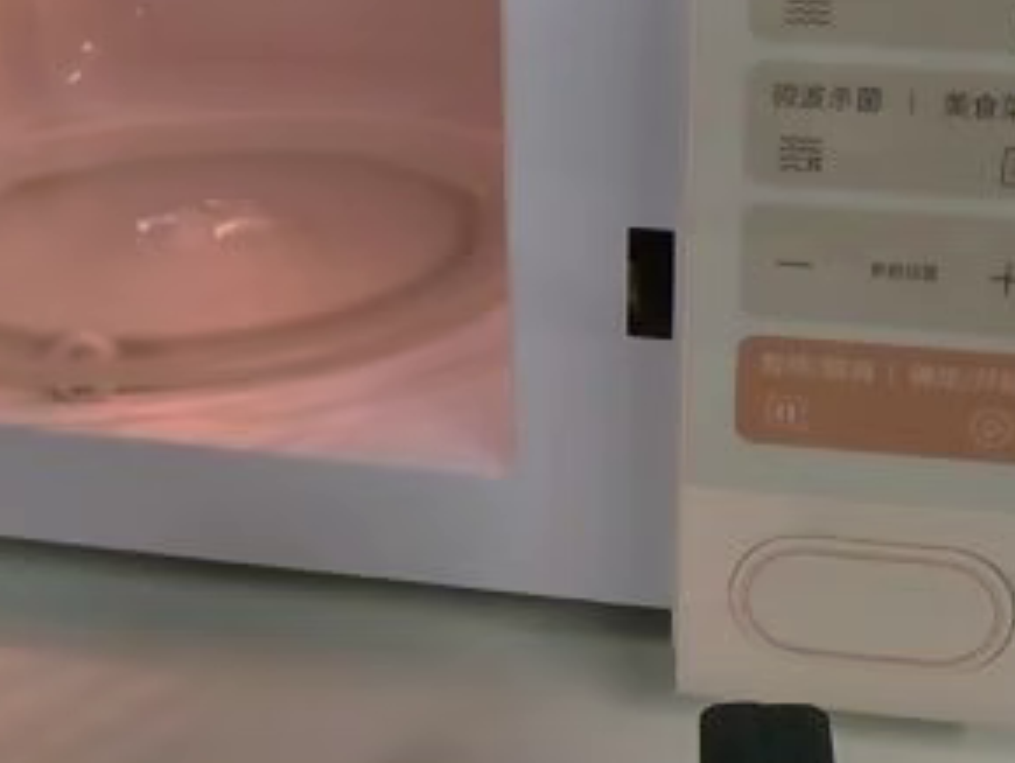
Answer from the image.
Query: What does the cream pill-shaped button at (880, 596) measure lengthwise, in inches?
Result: about 2.3 inches
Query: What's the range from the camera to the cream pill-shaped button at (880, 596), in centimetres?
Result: about 28.1 centimetres
